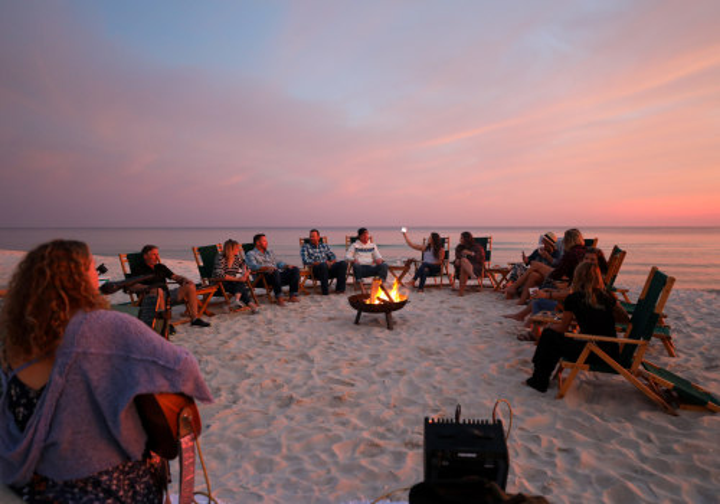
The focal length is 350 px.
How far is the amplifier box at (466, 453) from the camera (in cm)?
129.6
